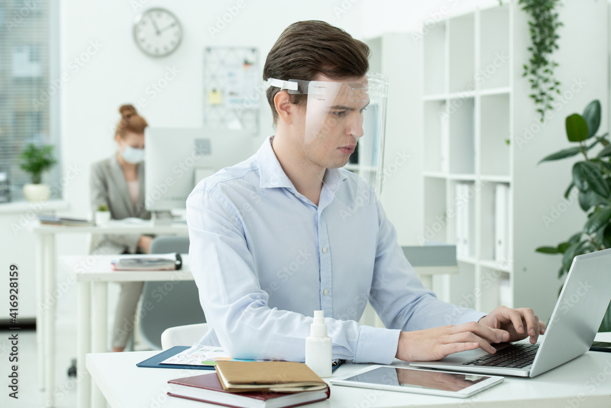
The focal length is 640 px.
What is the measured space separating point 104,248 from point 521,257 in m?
2.07

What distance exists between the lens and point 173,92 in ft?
14.4

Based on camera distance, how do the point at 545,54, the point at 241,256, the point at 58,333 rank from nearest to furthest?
the point at 241,256 → the point at 545,54 → the point at 58,333

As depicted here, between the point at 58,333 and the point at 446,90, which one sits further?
the point at 58,333

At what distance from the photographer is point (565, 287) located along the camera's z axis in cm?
94

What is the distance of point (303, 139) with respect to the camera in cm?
133

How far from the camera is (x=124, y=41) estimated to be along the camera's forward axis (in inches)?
169

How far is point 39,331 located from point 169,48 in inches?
83.5

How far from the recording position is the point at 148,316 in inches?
96.3

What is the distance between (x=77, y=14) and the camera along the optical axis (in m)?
4.23

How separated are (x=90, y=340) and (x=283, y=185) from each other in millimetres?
1252

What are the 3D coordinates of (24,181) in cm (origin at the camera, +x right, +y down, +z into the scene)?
(-197, -15, 445)

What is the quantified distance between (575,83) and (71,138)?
10.2 feet

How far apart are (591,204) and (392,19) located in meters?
2.25

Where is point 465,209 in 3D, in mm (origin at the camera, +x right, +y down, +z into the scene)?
(833, 29, 3312)

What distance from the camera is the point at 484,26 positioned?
123 inches

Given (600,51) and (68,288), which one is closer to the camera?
(600,51)

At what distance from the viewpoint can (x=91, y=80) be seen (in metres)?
4.27

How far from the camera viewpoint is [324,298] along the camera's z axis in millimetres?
1352

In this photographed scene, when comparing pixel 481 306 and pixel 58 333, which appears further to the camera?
pixel 58 333

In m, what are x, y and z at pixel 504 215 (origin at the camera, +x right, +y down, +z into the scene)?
(0.94, 0.05, 3.01)

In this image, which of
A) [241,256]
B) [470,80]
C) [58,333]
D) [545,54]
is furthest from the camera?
[58,333]

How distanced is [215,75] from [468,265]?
2173 millimetres
